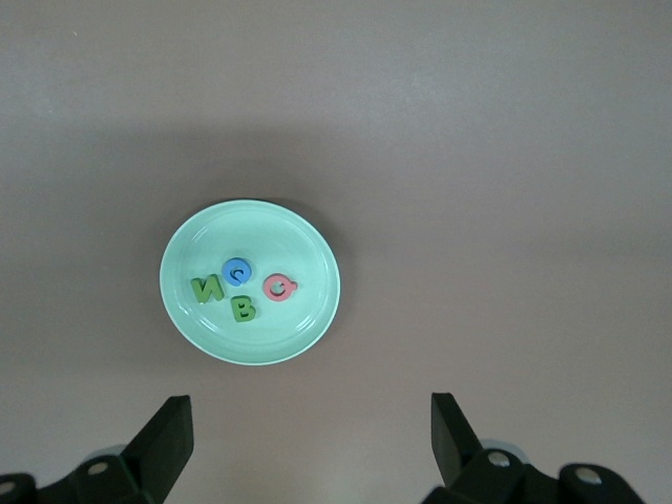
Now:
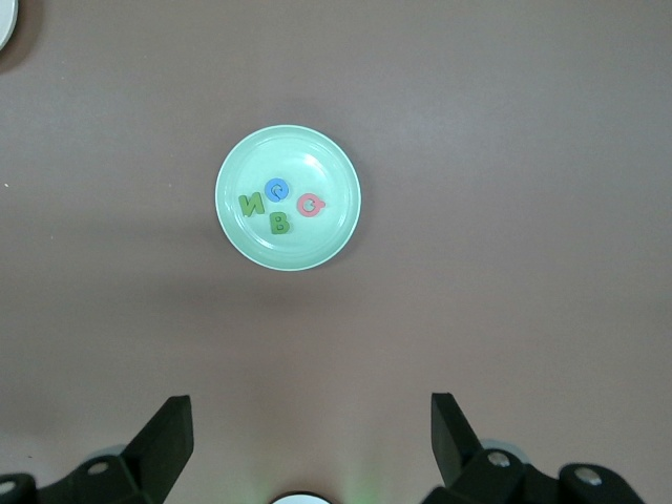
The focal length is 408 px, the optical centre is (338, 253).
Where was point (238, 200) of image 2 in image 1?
[191, 284]
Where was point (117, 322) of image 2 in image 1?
[64, 423]
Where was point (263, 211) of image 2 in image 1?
[222, 296]
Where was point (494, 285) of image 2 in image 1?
[499, 358]
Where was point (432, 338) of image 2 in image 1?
[430, 416]
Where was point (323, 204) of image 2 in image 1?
[295, 285]
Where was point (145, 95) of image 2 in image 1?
[54, 164]
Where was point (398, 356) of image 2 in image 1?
[392, 436]
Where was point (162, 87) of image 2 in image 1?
[74, 154]
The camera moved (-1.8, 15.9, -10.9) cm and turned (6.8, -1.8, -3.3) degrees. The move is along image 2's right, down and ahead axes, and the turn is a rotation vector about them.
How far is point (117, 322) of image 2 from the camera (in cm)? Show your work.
In image 1: (64, 423)
Lens distortion: small
Corrected for the turn = (64, 423) rotated by (-6.8, 1.8, 3.3) degrees = (57, 462)
Parallax in y = 462 - 322 = 140 px
Pixels from centre = 462 - 253 = 209 px
Depth = (focal length * move down - pixels from centre * move ahead) / parallax = (408 * 15.9 - 209 * (-10.9)) / 140 = (6487.2 - (-2278.1)) / 140 = 8765.3 / 140 = 62.6 cm
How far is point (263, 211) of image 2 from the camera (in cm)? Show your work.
In image 1: (222, 296)
Lens distortion: small
Corrected for the turn = (222, 296) rotated by (-6.8, 1.8, 3.3) degrees = (230, 339)
Parallax in y = 339 - 211 = 128 px
Pixels from centre = 339 - 253 = 86 px
Depth = (focal length * move down - pixels from centre * move ahead) / parallax = (408 * 15.9 - 86 * (-10.9)) / 128 = (6487.2 - (-937.4)) / 128 = 7424.6 / 128 = 58.0 cm
